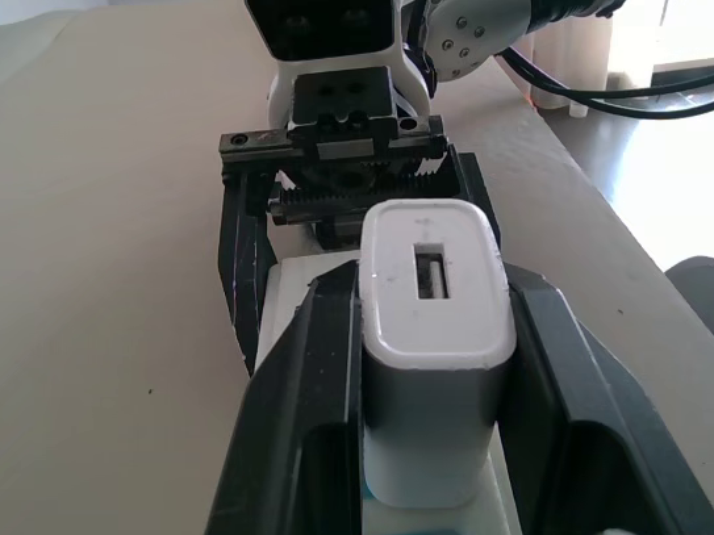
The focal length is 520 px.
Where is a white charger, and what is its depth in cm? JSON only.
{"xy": [430, 355], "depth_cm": 7.1}
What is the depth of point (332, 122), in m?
0.168
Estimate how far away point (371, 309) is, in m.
0.077
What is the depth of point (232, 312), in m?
0.152
